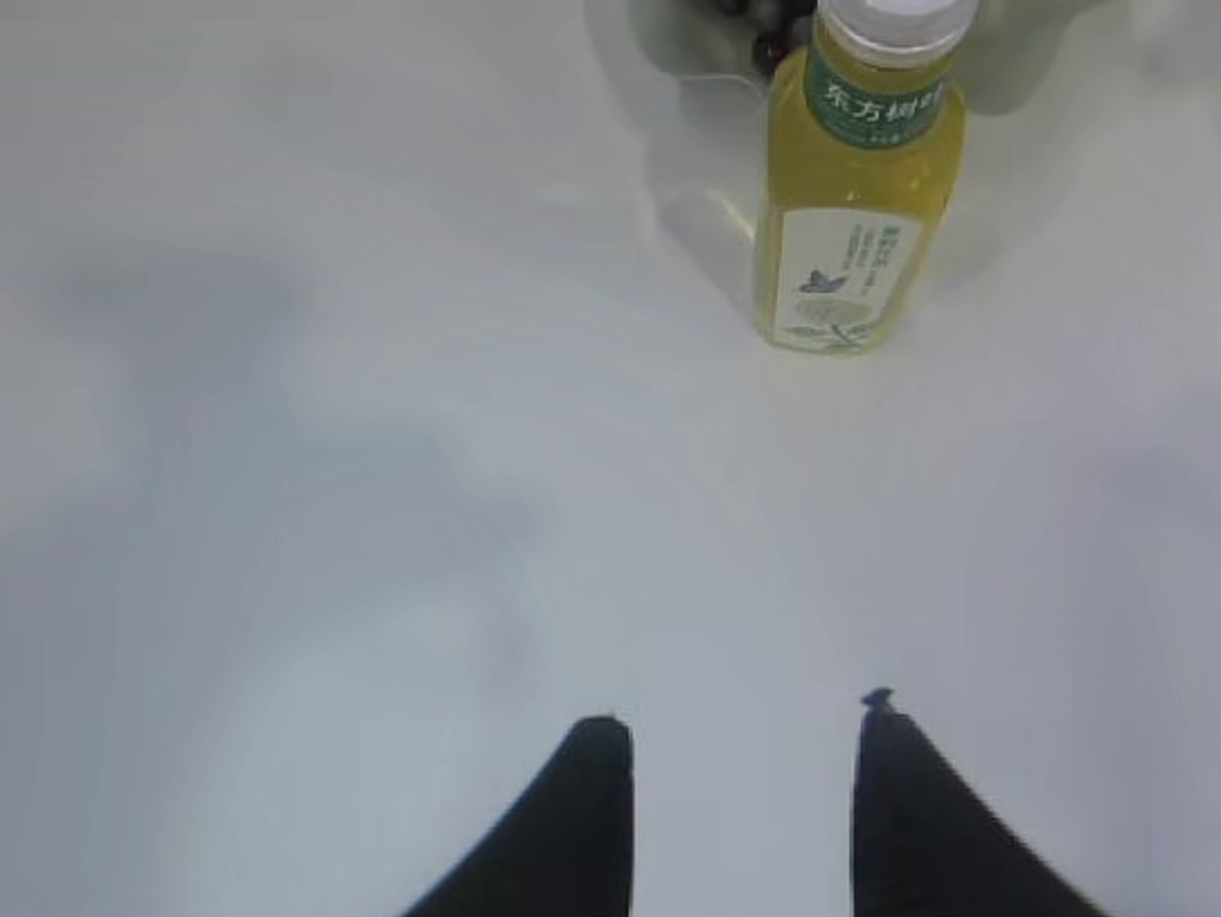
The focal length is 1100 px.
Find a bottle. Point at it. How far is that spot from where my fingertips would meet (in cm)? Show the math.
Where the fingertips would meet: at (742, 796), depth ≈ 12.0 cm
Bottle: at (868, 113), depth ≈ 30.8 cm
Ahead = object depth - fingertip depth = 30.8 - 12.0 = 18.8 cm
Right of the fingertips ≈ 3.8 cm
Down from the fingertips ≈ -14.0 cm
Straight-line distance = √(ahead² + right² + down²) = √(18.8² + 3.8² + (-14.0)²) = 23.7 cm
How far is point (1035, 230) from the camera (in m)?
0.478
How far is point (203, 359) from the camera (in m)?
0.460
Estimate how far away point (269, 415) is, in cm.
45.5
